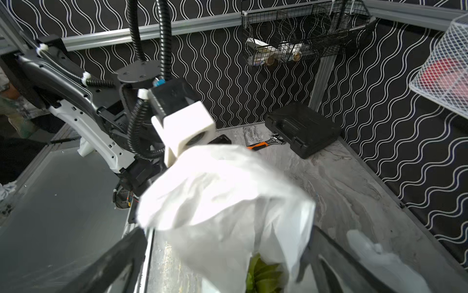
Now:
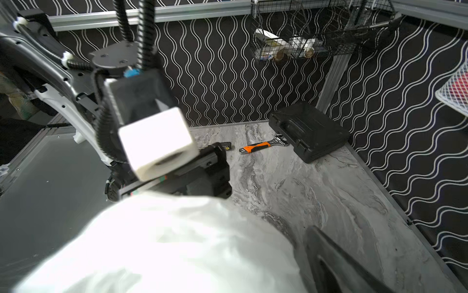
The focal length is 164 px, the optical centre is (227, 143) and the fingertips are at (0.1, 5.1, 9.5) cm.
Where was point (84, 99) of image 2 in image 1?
[103, 112]
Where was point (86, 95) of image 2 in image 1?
[105, 109]
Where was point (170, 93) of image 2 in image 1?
[193, 92]
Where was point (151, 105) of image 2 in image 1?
[183, 101]
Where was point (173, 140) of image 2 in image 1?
[199, 123]
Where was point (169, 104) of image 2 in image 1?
[194, 99]
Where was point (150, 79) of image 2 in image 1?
[179, 83]
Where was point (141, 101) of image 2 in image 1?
[175, 99]
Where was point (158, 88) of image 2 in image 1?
[185, 89]
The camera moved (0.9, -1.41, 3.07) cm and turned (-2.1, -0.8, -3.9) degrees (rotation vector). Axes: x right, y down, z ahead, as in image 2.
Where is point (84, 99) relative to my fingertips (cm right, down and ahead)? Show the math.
In image 1: (103, 112)
Lens distortion: small
With the camera's turn undone = (103, 112) rotated by (2.1, 0.8, 3.9) degrees = (108, 98)
Disparity in x = 108 - 84 = 24 px
Pixels from centre = 108 - 227 = -119 px
Depth = (focal length × move right - pixels from centre × move ahead) / disparity = (164 × 0.9 - (-119) × 3.07) / 24 = (147.6 - (-365.33)) / 24 = 512.93 / 24 = 21.4 cm
Right of the camera ≈ -18.7 cm
Down from the camera ≈ -5.3 cm
From the fingertips = (right, down, depth) - fingertips = (-18.7, -5.3, 21.4) - (0.1, 5.1, 9.5) = (-18.8, -10.4, 11.9) cm
Between the fingers? no
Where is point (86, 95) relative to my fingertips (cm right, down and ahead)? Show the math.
In image 1: (105, 109)
Lens distortion: small
With the camera's turn undone = (105, 109) rotated by (2.1, 0.8, 3.9) degrees = (110, 95)
Disparity in x = 110 - 86 = 24 px
Pixels from centre = 110 - 227 = -117 px
Depth = (focal length × move right - pixels from centre × move ahead) / disparity = (164 × 0.9 - (-117) × 3.07) / 24 = (147.6 - (-359.19)) / 24 = 506.79 / 24 = 21.1 cm
Right of the camera ≈ -18.2 cm
Down from the camera ≈ -5.7 cm
From the fingertips = (right, down, depth) - fingertips = (-18.2, -5.7, 21.1) - (0.1, 5.1, 9.5) = (-18.3, -10.8, 11.6) cm
Between the fingers? no
